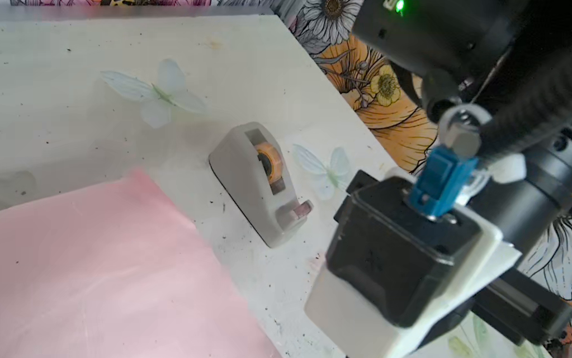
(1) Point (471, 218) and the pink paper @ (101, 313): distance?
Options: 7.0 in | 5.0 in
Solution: 7.0 in
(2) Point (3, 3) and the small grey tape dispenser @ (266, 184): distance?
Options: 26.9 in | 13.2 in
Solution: 13.2 in
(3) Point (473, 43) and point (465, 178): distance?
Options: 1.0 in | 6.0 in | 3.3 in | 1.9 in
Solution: 3.3 in
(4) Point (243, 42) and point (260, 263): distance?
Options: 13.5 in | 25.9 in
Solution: 13.5 in
